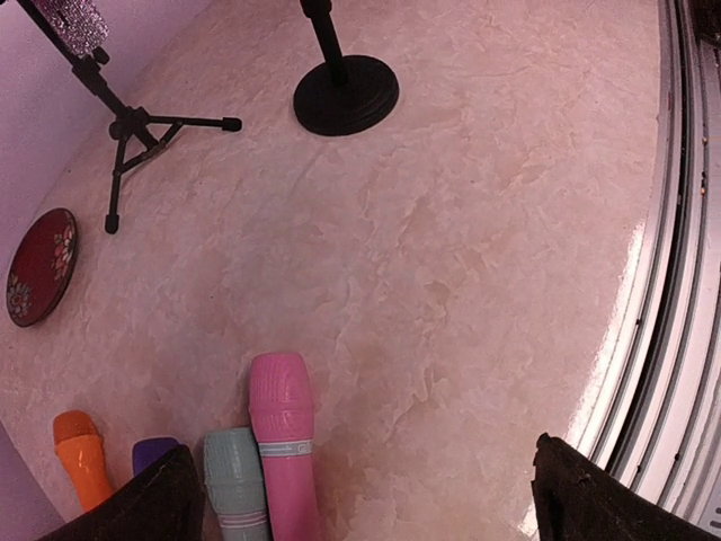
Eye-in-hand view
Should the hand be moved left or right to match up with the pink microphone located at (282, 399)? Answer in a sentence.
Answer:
Horizontally, the pink microphone is offset from the gripper to the left.
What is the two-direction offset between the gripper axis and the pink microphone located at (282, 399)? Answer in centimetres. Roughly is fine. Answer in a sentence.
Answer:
The sideways and vertical offset from the gripper's axis to the pink microphone located at (282, 399) is 5 cm to the left and 10 cm down.
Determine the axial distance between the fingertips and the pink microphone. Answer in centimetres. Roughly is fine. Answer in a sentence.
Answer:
Moving straight along its axis, the tool tip reaches the level of the pink microphone after 12 cm.
